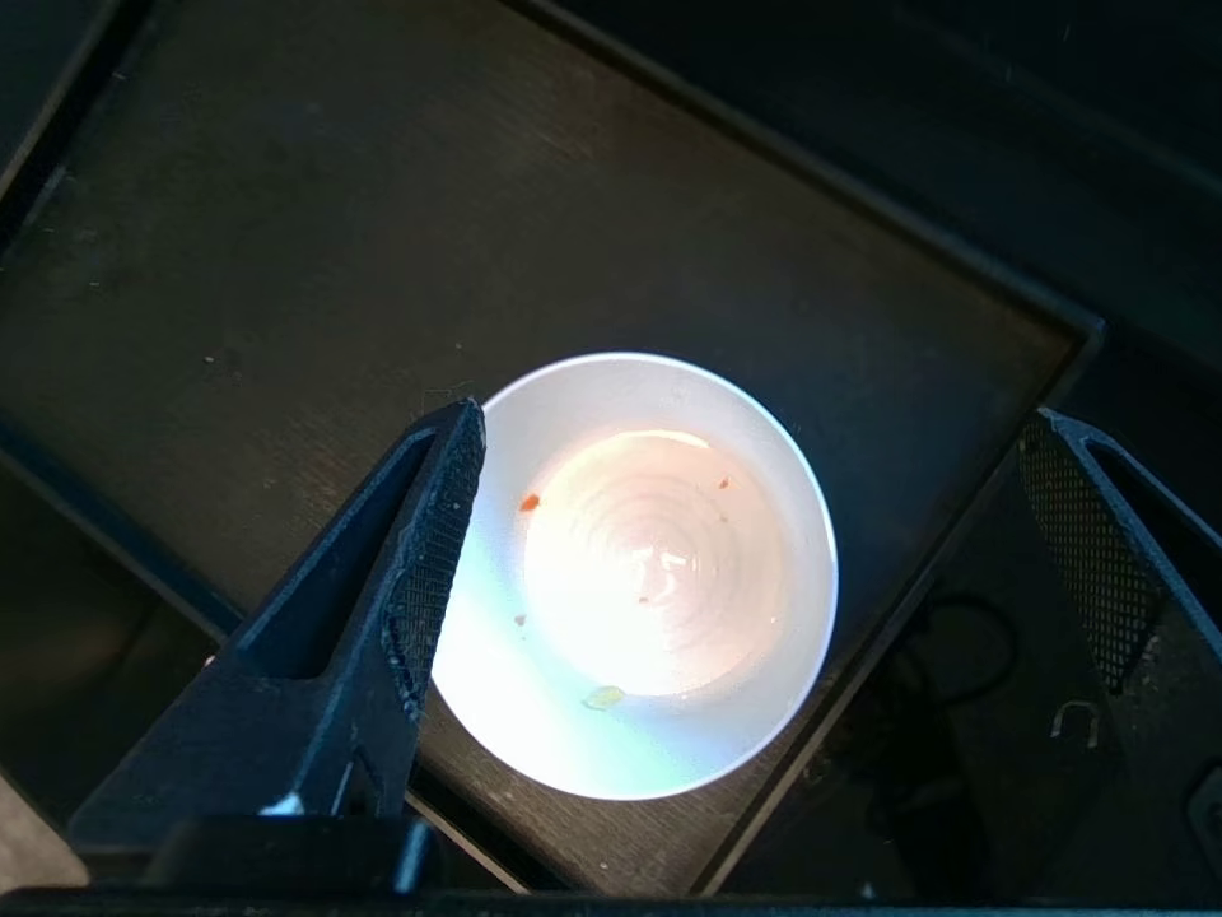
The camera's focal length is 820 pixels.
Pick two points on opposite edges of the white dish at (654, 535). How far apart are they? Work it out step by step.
True span ≈ 12.3 cm
Edge pixels: (603, 798), (688, 364)
Span in the image = √((688 - 603)² + (798 - 364)²) = 442 px
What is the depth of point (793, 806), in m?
0.26
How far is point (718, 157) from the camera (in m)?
0.28
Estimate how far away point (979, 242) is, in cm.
26.2
